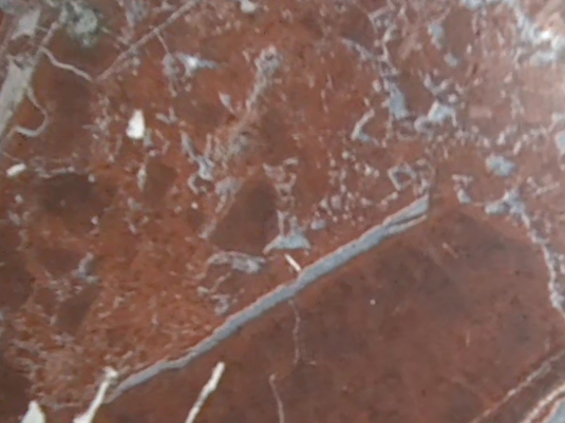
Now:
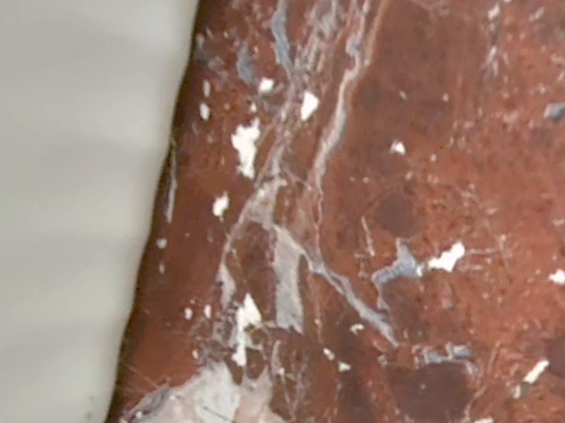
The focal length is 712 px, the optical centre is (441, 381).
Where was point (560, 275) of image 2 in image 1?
out of view
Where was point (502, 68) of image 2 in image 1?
out of view
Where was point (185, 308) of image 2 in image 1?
out of view
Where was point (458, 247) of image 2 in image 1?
out of view
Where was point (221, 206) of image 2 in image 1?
out of view
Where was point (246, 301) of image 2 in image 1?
out of view
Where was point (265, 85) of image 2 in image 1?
out of view
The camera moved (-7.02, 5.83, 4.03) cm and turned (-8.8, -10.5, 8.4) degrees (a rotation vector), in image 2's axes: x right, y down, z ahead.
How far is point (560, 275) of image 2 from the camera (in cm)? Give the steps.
Same point in image 1: out of view, so can't triangulate
Estimated depth ≈ 10.9 cm
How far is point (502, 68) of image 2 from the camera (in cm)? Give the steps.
Same point in image 1: out of view, so can't triangulate
Estimated depth ≈ 11.0 cm
